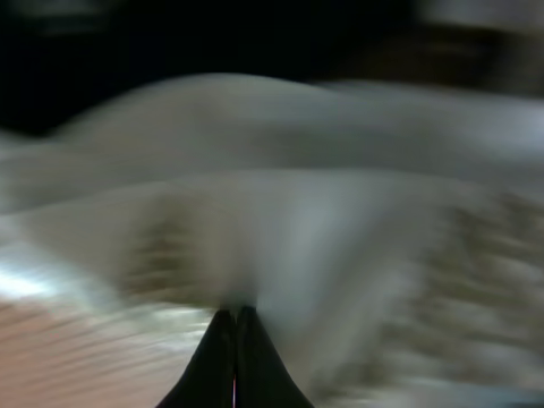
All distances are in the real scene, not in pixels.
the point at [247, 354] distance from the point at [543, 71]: 0.10 meters
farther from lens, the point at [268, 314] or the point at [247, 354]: The point at [268, 314]
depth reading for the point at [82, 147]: 0.09 meters
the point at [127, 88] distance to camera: 0.08 meters
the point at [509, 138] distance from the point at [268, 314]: 0.08 meters
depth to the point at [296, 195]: 0.10 meters
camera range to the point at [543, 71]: 0.09 meters
